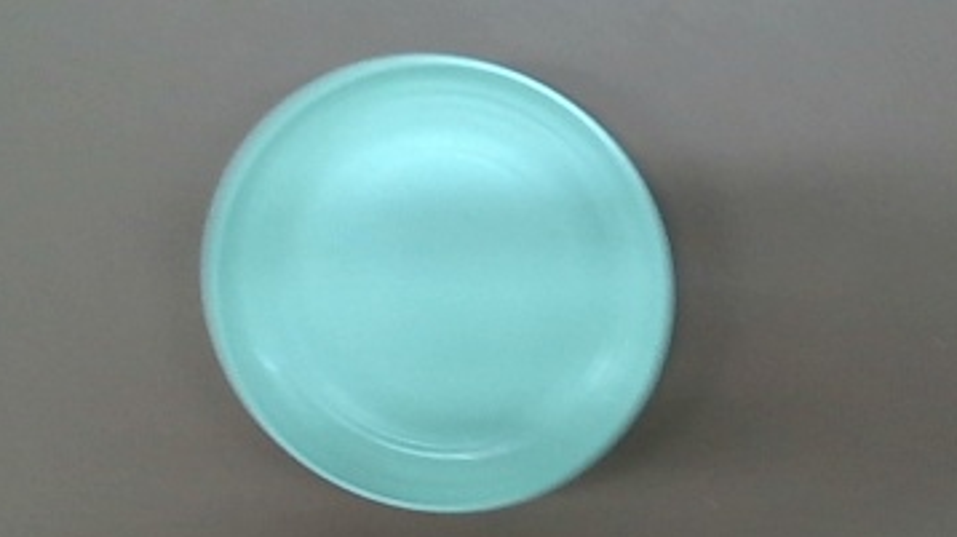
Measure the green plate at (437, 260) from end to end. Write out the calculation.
Actual size ≈ 20.0 cm
Edges: (269, 114), (606, 451)
Size in pixels = √((606 − 269)² + (451 − 114)²) = 477 px
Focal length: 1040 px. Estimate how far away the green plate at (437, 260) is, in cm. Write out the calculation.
Depth = focal length × actual size ÷ size in pixels = 1040 × 20.0 ÷ 477 = 43.6 cm
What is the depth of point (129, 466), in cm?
50.2
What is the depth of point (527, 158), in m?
0.436
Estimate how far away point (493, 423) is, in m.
0.475
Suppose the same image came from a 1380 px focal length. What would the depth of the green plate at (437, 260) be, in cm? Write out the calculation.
Depth = focal length × actual size ÷ size in pixels = 1380 × 20.0 ÷ 477 = 57.9 cm
